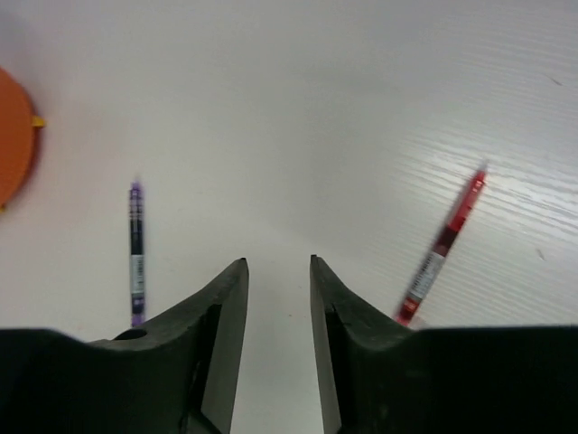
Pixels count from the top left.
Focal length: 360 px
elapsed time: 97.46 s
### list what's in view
A red pen, a dark blue pen, part of a round orange object, and black gripper fingers over a pale surface.

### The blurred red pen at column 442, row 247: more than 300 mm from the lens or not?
no

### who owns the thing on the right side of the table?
Can't tell from the photo.

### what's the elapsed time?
97.46 s

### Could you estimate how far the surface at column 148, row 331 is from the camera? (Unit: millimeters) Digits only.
76

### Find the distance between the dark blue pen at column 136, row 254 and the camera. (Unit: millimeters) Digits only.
280

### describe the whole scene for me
The camera looks down past two black gripper fingers at a pale, mostly empty surface. A dark blue pen lies on the left and a red one on the right, both with a lighter section on the barrel. Part of a round orange object shows at the left edge.

